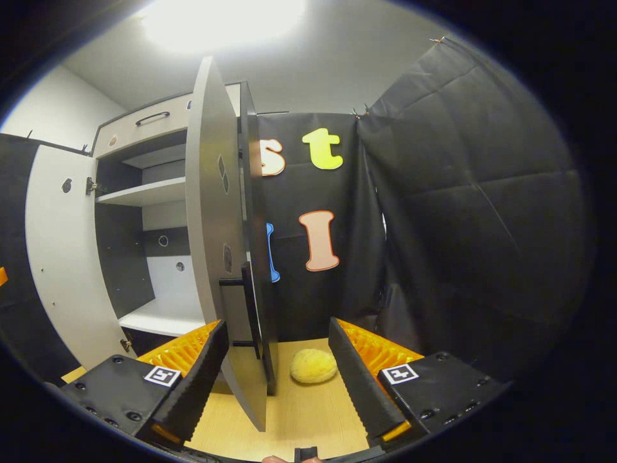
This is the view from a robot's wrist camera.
Input: Looking at this photo, what's the depth of pixel (344, 259)?
1. 0.98 m
2. 0.50 m
3. 0.25 m
Output: 1
Input: Can you estimate how far pixel (415, 299) is from pixel (370, 175)?
1. 0.68 m
2. 0.32 m
3. 0.15 m
Output: 1
Input: Is pixel (409, 260) further away from the camera than pixel (285, 229)?
1. Yes
2. No
Output: 2
Input: Which is closer: pixel (415, 299), pixel (370, 175)?
1. pixel (415, 299)
2. pixel (370, 175)
Output: 1
Input: Give the range difference of pixel (354, 87) relative to pixel (147, 134).
1. 3.22 m
2. 0.32 m
3. 1.50 m
4. 0.70 m
Output: 4
